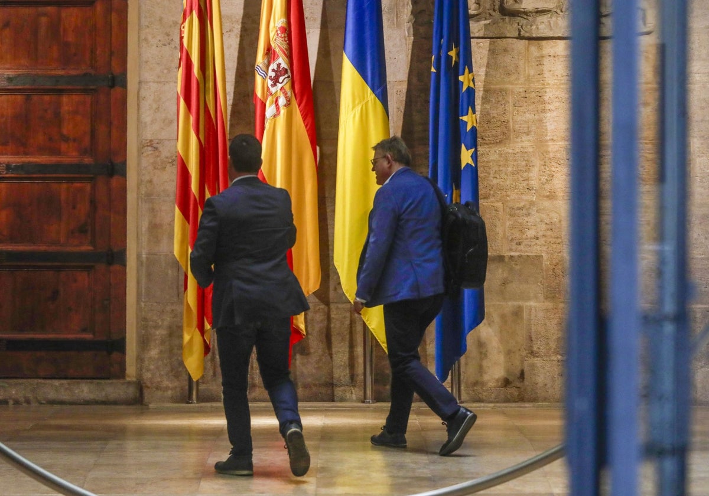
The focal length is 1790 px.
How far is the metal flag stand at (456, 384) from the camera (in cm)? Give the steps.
Opposite edges: (458, 360), (459, 402)
Real size ≈ 28.8 cm
Size in pixels = √((459 − 458)² + (402 − 360)²) = 42 px
Depth = focal length × real size / size in pixels = 1790 × 28.8 / 42 = 1227.4 cm
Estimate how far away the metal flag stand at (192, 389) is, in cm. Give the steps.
Opposite edges: (190, 375), (188, 403)
Real size ≈ 19.1 cm
Size in pixels = √((190 − 188)² + (403 − 375)²) = 28 px
Depth = focal length × real size / size in pixels = 1790 × 19.1 / 28 = 1221.0 cm
